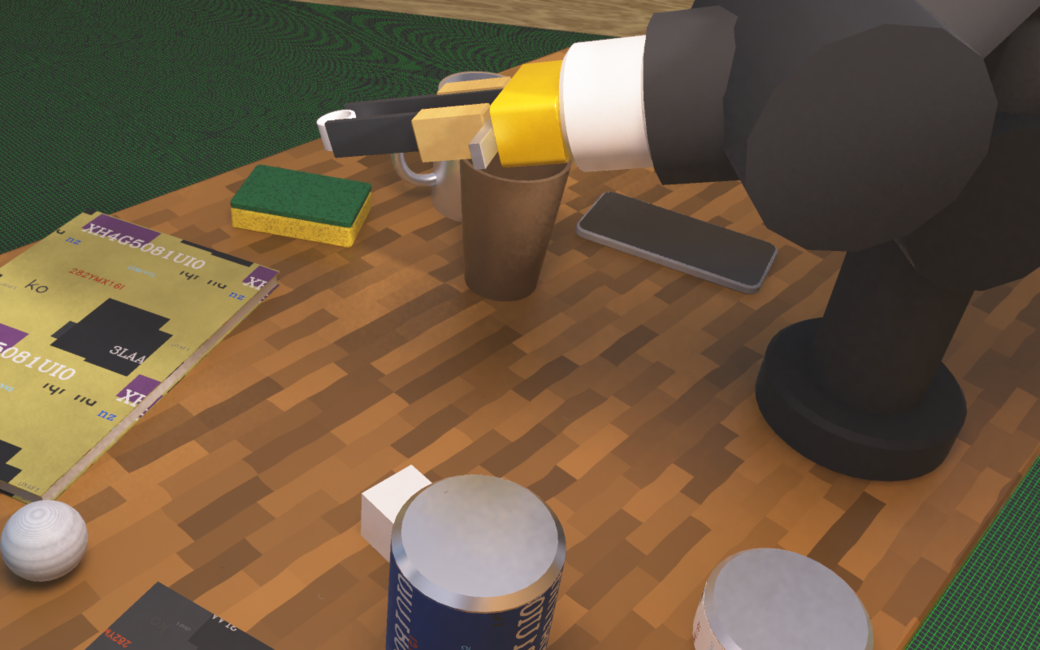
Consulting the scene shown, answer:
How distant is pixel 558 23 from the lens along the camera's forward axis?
130.71 inches

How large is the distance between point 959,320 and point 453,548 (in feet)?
1.160

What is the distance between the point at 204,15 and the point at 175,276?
8.761 ft

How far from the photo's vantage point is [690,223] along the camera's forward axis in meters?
0.845

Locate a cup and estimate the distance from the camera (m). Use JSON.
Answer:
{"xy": [508, 225], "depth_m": 0.696}

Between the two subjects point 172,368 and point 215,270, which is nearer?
point 172,368

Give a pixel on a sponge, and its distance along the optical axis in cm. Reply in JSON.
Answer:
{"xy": [301, 205], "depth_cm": 77.1}

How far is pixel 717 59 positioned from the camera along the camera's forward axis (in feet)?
1.370

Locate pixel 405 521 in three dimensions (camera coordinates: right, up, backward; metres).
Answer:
(-0.048, -0.082, -0.429)

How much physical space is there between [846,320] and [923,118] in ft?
0.801

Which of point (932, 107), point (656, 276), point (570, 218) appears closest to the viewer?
point (932, 107)

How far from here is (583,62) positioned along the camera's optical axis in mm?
448

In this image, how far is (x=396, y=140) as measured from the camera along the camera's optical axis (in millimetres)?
497

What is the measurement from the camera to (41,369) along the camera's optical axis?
0.619 meters

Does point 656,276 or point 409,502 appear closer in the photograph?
point 409,502

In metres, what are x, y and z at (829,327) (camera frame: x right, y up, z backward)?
(0.192, -0.001, -0.636)

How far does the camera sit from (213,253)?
73.2cm

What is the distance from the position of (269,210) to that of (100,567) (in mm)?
320

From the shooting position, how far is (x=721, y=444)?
0.650 meters
